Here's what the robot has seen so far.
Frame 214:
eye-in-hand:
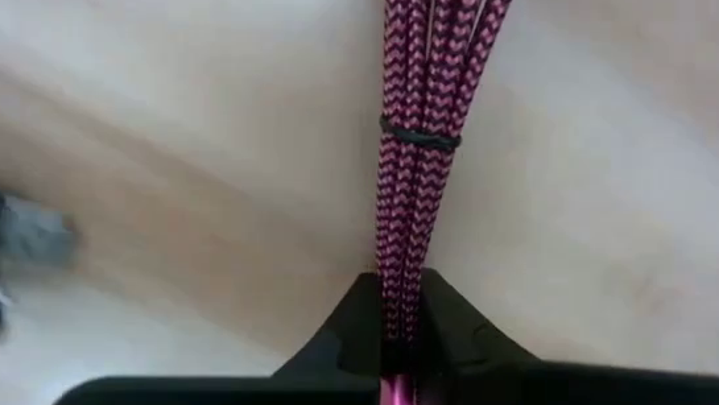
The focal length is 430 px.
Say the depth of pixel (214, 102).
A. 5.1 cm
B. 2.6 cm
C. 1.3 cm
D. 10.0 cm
D

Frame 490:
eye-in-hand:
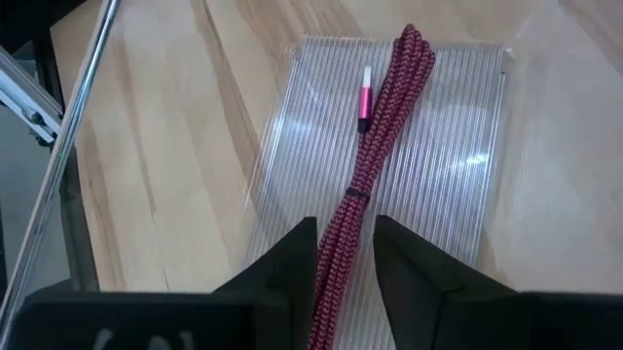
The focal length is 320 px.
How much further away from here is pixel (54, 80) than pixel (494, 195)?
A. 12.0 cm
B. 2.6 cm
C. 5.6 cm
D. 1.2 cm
A

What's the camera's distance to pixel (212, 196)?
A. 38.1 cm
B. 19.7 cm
B

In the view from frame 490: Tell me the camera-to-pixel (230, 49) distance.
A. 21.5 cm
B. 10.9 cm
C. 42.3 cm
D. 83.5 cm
A

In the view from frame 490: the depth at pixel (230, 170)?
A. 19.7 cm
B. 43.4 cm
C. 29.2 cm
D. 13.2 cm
A

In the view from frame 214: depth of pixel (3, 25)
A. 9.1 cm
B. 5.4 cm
A

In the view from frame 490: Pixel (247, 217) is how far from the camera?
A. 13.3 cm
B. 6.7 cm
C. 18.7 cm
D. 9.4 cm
C

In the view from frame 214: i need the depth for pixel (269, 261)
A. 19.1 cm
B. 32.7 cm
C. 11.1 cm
C

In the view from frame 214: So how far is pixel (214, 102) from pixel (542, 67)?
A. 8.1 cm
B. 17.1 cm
A

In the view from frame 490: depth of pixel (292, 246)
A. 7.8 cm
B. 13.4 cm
A

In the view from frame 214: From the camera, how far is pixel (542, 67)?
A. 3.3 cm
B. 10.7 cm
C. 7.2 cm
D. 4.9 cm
B

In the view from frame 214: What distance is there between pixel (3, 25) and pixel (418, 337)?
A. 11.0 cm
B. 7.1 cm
A

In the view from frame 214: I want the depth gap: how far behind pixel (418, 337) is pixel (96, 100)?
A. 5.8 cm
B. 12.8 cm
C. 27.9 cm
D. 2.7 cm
D

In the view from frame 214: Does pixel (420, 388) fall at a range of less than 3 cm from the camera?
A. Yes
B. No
B

